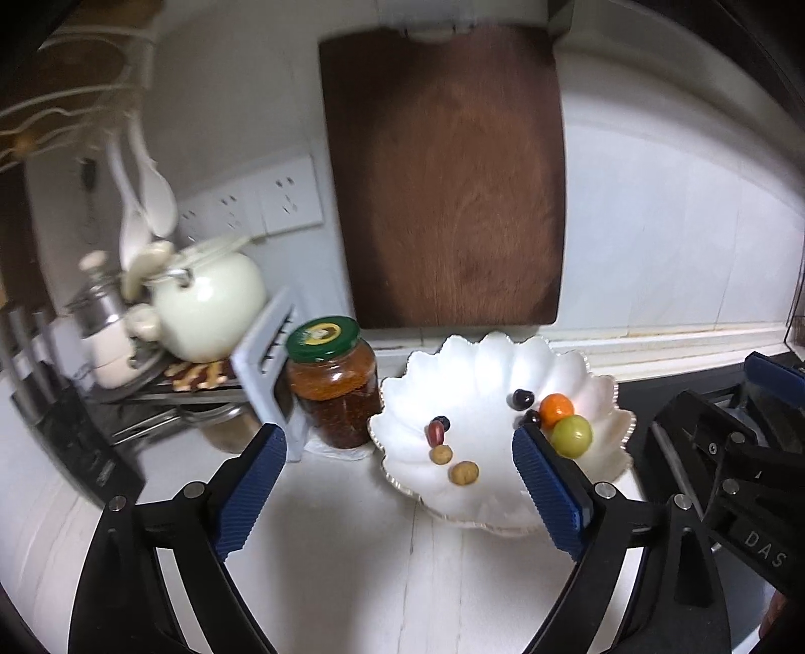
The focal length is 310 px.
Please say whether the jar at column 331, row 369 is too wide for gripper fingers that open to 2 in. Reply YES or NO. YES
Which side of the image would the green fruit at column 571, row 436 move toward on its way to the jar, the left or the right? left
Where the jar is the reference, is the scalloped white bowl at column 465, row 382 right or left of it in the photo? right
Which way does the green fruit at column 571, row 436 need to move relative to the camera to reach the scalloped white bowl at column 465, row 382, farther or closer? farther
